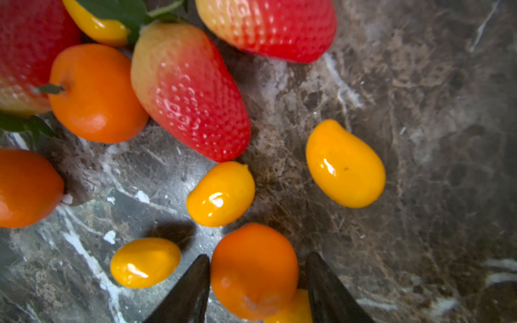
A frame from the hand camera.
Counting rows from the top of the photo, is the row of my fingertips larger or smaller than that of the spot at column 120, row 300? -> Smaller.
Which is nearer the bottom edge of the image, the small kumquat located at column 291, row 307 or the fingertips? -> The small kumquat located at column 291, row 307.
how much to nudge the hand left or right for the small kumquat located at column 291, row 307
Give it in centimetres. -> 1.7 cm right.
